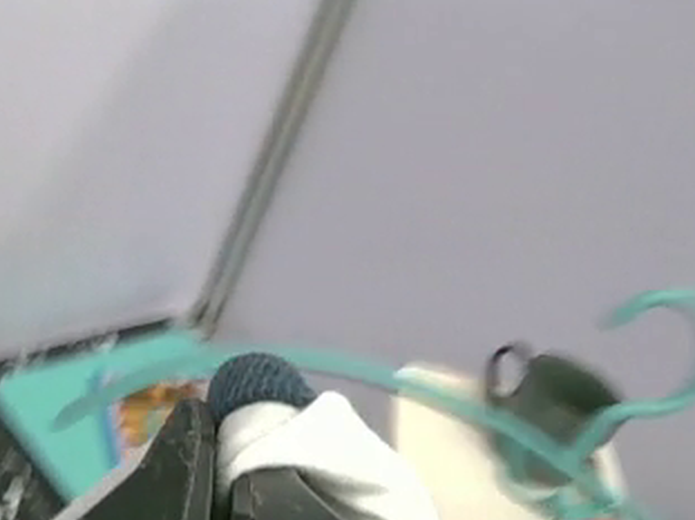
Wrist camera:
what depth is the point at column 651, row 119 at about 86.6 cm
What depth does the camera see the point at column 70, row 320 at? about 105.5 cm
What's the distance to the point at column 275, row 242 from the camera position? about 117.1 cm
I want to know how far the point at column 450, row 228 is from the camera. about 101.1 cm
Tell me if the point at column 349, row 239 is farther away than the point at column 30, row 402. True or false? true
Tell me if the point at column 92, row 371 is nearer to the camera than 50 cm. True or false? false
